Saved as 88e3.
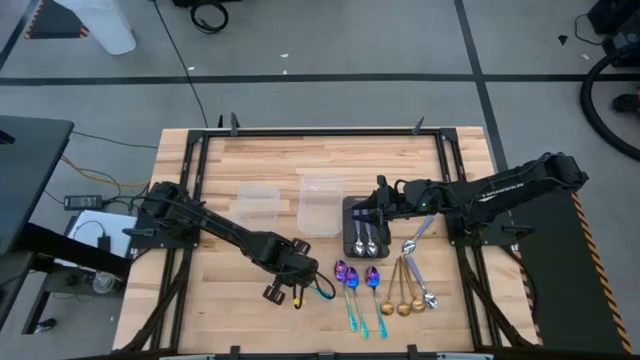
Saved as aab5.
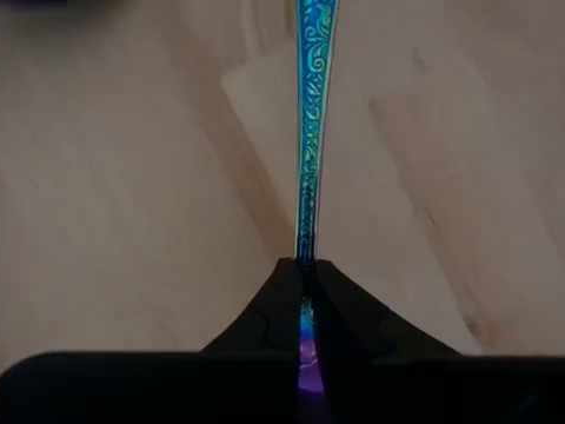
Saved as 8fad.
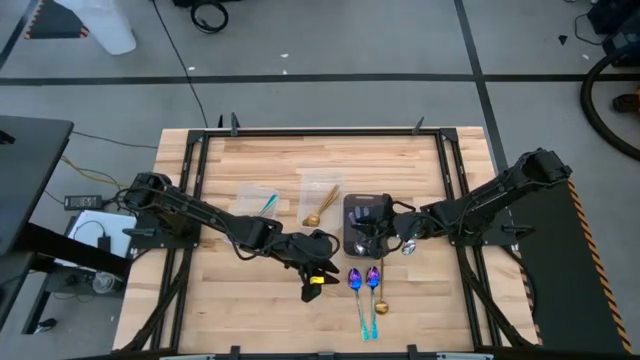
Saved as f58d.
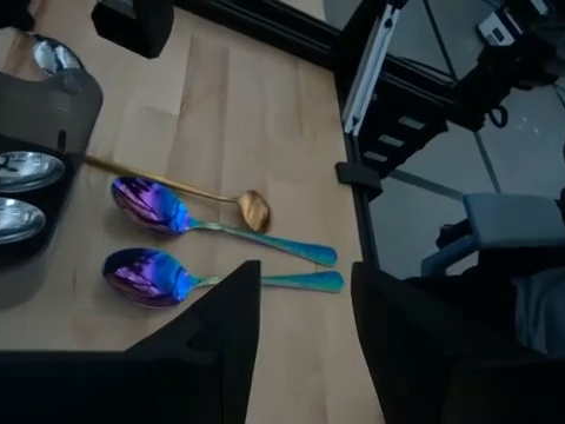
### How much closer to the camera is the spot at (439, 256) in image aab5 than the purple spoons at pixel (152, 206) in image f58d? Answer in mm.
119 mm

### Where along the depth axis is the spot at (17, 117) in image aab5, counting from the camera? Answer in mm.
Approximately 144 mm

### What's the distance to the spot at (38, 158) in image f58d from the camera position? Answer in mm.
Approximately 253 mm

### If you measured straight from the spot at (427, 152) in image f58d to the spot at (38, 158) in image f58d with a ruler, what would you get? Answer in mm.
Approximately 2201 mm

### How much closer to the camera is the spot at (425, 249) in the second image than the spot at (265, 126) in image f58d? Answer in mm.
252 mm

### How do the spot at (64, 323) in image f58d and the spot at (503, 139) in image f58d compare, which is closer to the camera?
The spot at (64, 323) in image f58d

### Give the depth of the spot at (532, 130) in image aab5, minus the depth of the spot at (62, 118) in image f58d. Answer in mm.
-142 mm

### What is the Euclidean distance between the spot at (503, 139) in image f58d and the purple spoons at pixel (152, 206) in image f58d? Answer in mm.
Approximately 3070 mm

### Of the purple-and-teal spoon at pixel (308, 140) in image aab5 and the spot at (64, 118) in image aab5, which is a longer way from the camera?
The spot at (64, 118) in image aab5

